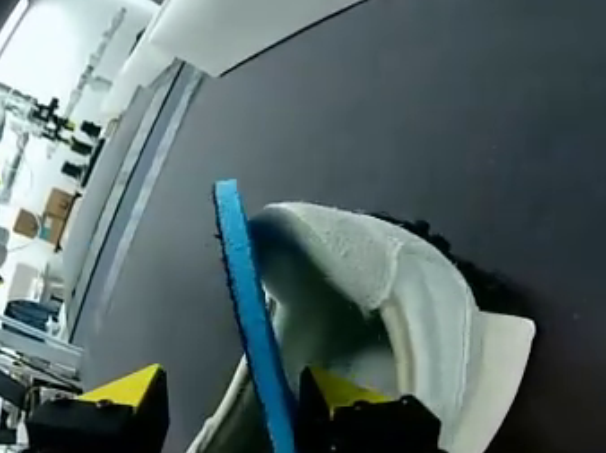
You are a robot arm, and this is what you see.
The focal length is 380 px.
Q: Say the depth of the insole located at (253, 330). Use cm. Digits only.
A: 8.9
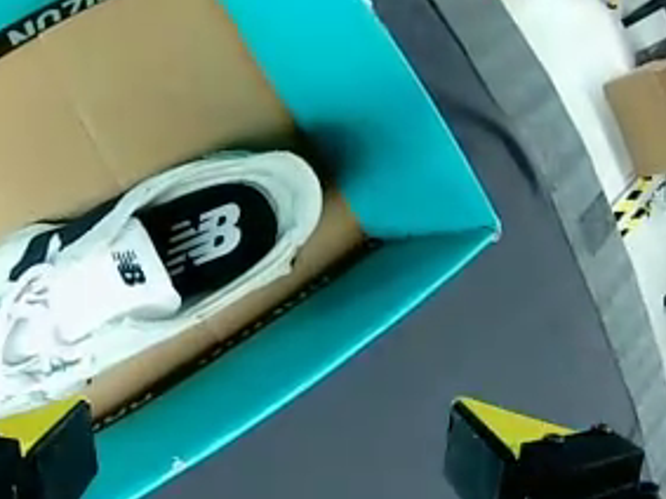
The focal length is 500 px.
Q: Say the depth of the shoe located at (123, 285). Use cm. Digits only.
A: 22.9
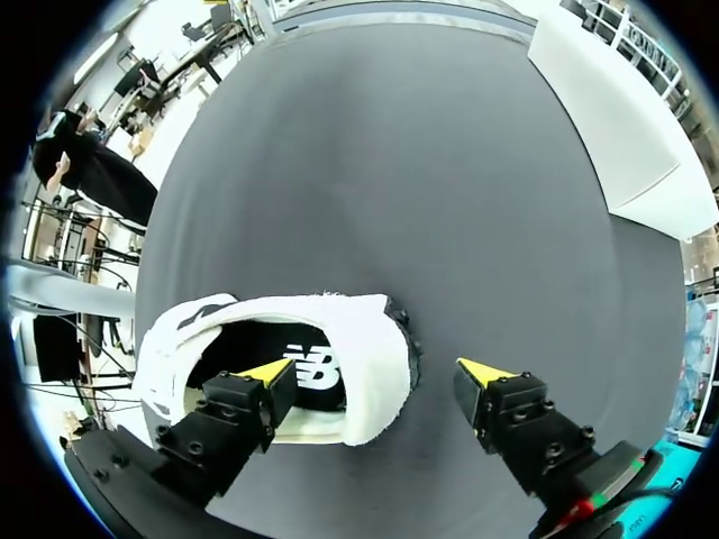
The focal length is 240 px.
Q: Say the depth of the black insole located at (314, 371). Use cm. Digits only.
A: 13.7
